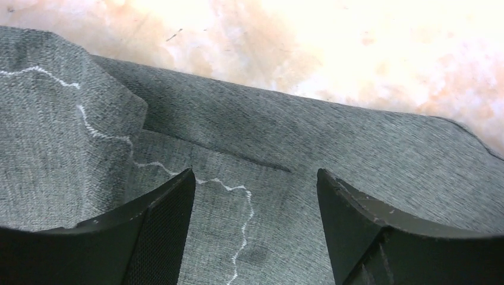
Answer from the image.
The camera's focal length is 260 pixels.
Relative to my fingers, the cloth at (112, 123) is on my left.
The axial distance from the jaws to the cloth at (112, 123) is 1.4 centimetres.
